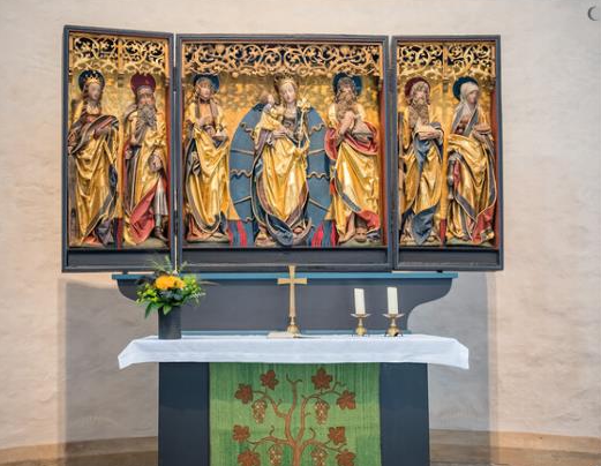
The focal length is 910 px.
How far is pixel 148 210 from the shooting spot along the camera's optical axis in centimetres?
587

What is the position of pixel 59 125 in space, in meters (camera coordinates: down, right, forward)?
(-0.75, -1.68, 6.35)

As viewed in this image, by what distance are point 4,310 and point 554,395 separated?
368cm

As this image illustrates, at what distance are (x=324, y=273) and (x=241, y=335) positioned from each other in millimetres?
678

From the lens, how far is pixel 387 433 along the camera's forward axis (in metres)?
5.60

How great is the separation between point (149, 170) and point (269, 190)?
79 cm

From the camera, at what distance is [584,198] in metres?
6.08

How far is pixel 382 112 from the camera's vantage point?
5.92m

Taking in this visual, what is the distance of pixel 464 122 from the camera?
5.96 m

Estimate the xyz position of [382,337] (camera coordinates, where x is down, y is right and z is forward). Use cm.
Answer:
(65, 51, 567)

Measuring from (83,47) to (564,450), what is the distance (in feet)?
13.3

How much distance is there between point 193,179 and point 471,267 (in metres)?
1.88

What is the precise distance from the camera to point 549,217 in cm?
631

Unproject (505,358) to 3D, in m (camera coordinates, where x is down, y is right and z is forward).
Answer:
(0.88, 1.44, 6.41)

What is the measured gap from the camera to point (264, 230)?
599cm

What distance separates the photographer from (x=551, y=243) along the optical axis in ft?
20.6

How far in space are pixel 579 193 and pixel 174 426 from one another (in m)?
3.05

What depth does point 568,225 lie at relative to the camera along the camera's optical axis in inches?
244
